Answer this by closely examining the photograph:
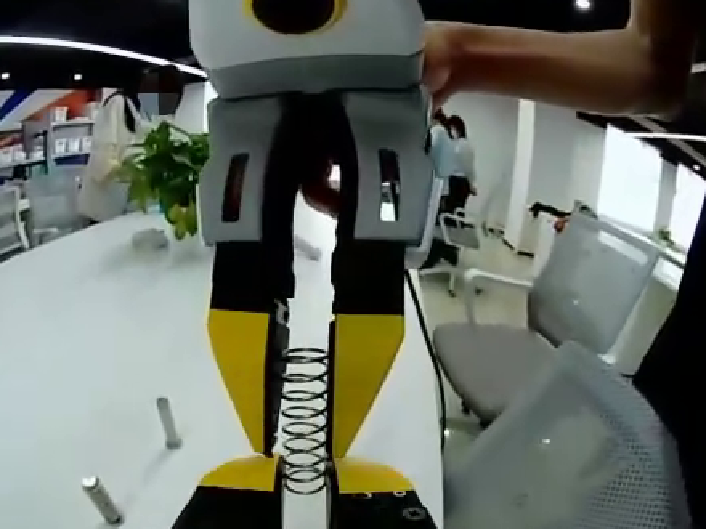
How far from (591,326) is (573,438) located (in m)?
0.895

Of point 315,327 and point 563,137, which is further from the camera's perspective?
point 563,137

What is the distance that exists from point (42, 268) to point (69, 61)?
18.281ft

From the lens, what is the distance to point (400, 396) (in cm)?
37.0

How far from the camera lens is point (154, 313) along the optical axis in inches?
19.02

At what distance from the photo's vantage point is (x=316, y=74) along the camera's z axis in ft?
0.338

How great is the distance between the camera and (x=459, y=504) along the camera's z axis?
233 mm

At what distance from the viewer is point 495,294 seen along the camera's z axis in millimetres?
2958

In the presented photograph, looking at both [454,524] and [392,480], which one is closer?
[392,480]

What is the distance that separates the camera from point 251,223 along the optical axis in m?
0.104

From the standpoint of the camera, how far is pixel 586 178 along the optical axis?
13.859 feet

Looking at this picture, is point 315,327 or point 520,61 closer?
point 520,61

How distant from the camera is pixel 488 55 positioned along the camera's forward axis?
169 mm

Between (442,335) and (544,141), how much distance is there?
15.591ft

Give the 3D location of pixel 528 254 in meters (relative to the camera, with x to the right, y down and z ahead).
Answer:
(2.660, -0.213, 4.642)

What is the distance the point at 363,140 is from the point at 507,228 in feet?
18.226

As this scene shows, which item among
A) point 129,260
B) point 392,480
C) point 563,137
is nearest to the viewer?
point 392,480

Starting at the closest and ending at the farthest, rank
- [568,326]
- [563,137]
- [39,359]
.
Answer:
[39,359] < [568,326] < [563,137]

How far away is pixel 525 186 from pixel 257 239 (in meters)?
5.343

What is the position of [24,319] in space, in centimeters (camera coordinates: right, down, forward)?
(-57.8, 8.1, 38.5)

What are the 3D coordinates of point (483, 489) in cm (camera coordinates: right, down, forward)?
(11.9, 18.6, 22.8)

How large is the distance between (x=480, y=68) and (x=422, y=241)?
0.149 m

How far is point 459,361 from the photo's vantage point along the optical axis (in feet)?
3.076
